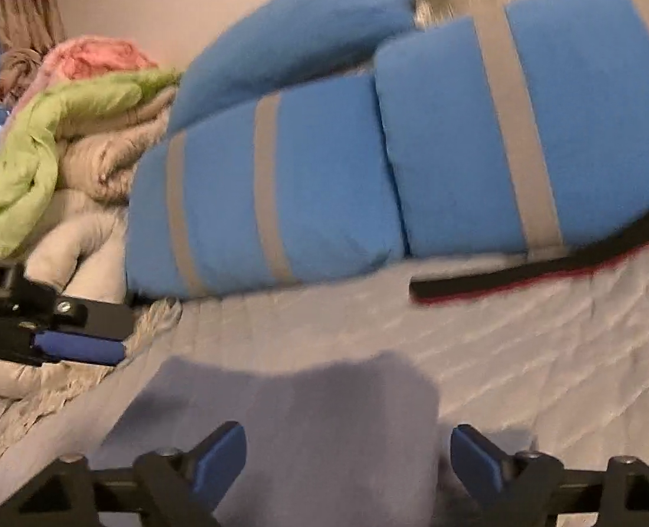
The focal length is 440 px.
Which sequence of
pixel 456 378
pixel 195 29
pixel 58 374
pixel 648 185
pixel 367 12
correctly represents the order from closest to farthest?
pixel 456 378
pixel 648 185
pixel 367 12
pixel 58 374
pixel 195 29

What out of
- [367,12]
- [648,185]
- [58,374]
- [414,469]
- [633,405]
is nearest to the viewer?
[414,469]

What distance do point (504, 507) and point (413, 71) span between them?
576 millimetres

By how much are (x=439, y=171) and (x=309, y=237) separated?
0.712 ft

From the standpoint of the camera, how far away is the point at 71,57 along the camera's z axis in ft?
3.09

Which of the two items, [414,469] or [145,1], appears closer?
[414,469]

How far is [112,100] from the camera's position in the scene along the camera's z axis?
0.92m

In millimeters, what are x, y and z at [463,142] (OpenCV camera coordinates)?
(167, -152, 506)

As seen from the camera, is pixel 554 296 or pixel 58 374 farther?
pixel 58 374

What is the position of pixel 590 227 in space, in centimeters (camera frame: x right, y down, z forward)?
(29.5, -5.0, 42.6)

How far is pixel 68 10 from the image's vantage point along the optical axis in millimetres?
1373

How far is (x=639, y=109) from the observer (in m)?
0.37

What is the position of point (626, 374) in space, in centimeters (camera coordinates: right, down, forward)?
(20.1, 6.7, 23.5)

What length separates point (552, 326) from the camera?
34.2cm

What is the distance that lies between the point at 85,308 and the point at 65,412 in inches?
18.66

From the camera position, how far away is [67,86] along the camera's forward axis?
837mm

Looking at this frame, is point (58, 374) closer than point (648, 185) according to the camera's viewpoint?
No

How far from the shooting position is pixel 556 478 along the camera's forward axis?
0.238 feet

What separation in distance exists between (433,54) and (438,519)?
1.812 ft

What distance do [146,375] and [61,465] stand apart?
0.56 m

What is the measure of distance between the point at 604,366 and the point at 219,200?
2.071ft

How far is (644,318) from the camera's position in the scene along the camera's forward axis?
279 mm

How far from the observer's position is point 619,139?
1.272ft
